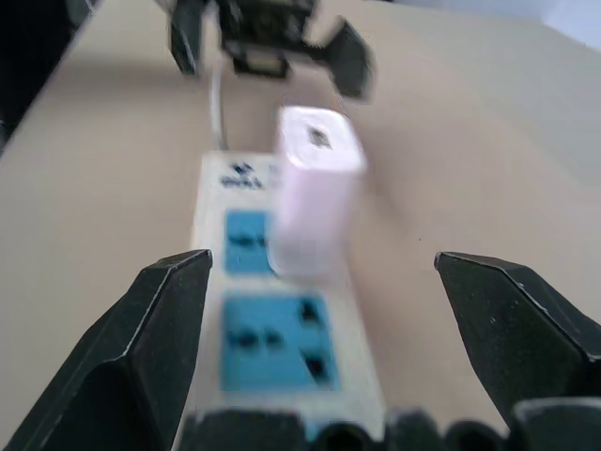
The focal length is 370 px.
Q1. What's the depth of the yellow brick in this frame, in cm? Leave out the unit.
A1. can't see any yellow brick

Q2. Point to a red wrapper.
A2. not in the image

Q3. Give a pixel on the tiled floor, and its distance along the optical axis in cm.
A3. not in this picture

